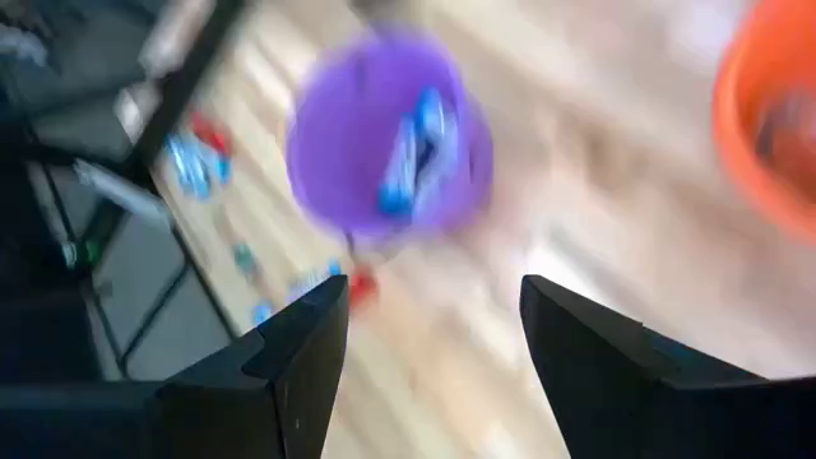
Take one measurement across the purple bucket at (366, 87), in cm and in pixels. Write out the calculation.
Real size ≈ 19.2 cm
Edges: (376, 37), (398, 230)
Size in pixels = √((398 - 376)² + (230 - 37)²) = 194 px
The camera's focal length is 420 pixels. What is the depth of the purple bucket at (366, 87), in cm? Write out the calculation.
Depth = focal length × real size / size in pixels = 420 × 19.2 / 194 = 41.6 cm
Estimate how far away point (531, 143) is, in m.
0.41
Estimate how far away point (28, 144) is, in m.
0.59
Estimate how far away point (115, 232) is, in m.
0.78
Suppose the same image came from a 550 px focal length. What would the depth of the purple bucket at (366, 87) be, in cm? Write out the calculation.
Depth = focal length × real size / size in pixels = 550 × 19.2 / 194 = 54.4 cm
